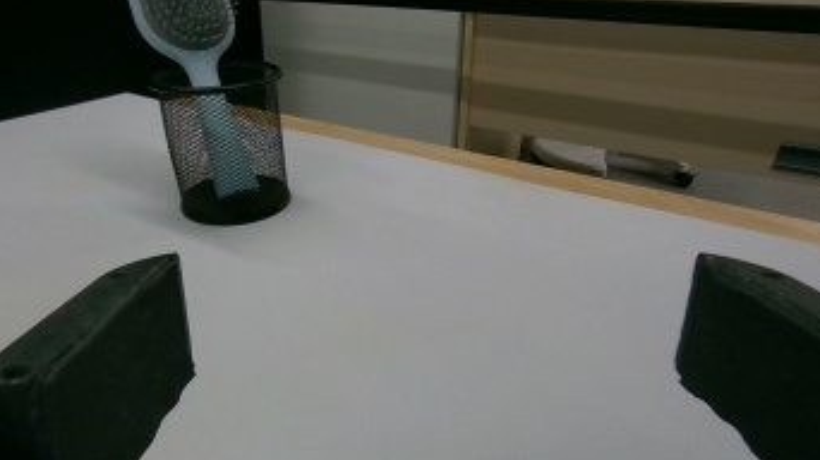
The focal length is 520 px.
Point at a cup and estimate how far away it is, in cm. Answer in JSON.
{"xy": [221, 120], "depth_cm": 33.7}
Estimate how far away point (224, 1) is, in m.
0.38
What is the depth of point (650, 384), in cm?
23.5
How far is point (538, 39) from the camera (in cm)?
138.0
